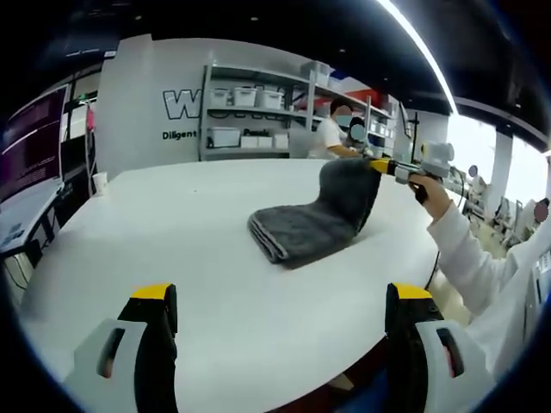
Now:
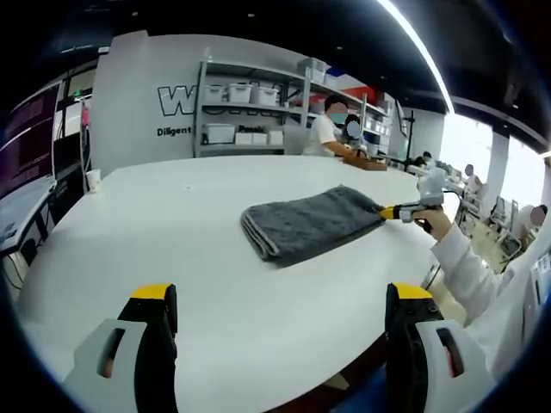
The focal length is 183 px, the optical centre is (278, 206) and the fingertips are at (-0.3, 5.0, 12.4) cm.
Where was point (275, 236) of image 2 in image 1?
[283, 239]
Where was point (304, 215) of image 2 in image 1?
[310, 218]
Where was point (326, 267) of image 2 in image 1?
[332, 269]
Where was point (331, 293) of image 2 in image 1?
[336, 295]
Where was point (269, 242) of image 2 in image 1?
[277, 245]
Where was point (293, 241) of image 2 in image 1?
[300, 244]
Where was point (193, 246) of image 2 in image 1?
[200, 249]
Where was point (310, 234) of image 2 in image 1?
[316, 237]
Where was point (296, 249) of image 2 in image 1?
[303, 252]
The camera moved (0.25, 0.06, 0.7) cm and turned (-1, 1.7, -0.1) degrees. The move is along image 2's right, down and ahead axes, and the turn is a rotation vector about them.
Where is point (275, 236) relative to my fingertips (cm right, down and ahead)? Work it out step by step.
Same point in image 1: (283, 239)
Lens distortion: small
With the camera's turn undone = (283, 239) rotated by (1, -1.7, 0.1) degrees = (278, 236)
Shift in x = 278 - 275 = 3 px, too small to triangulate
Depth: about 30.0 cm
Right of the camera = (x - centre x) * depth / focal length = (275 - 278) * 30.0 / 183 = -0.5 cm
Down from the camera = (y - centre y) * depth / focal length = (236 - 206) * 30.0 / 183 = 4.9 cm
Offset = (right, down, depth) - fingertips = (-0.5, 4.9, 30.0) - (-0.3, 5.0, 12.4) = (-0.2, -0.1, 17.6) cm
Is that point where the fingertips would close? no
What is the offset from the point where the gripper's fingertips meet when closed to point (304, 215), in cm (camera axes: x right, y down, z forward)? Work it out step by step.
Same point in image 1: (310, 218)
Lens distortion: small
With the camera's turn undone = (310, 218) rotated by (1, -1.7, 0.1) degrees = (304, 215)
Shift in x = 304 - 304 = 0 px, too small to triangulate
Depth: about 38.0 cm
Right of the camera = (x - centre x) * depth / focal length = (304 - 278) * 38.0 / 183 = 5.4 cm
Down from the camera = (y - centre y) * depth / focal length = (215 - 206) * 38.0 / 183 = 1.9 cm
Offset = (right, down, depth) - fingertips = (5.4, 1.9, 38.0) - (-0.3, 5.0, 12.4) = (5.7, -3.1, 25.6) cm
Is that point where the fingertips would close? no
